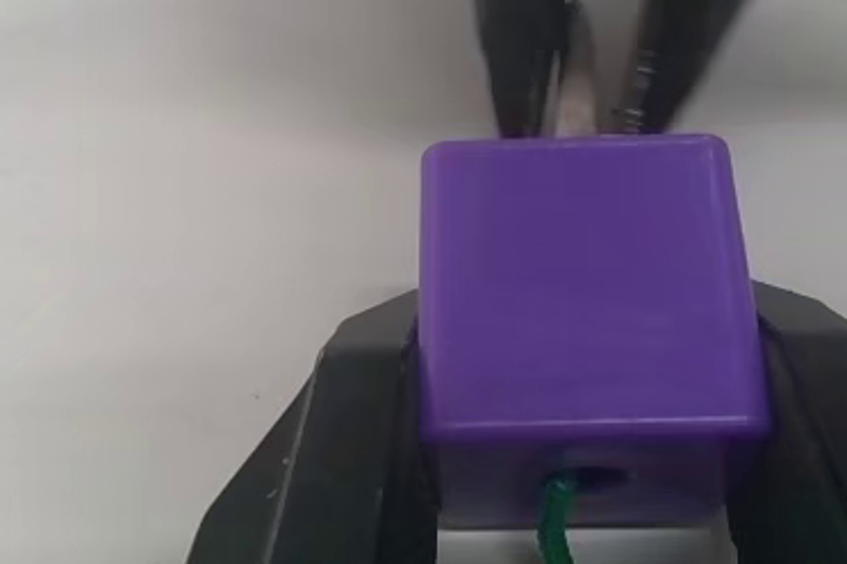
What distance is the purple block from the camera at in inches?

~3.1 inches

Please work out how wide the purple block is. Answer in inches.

~1.1 inches

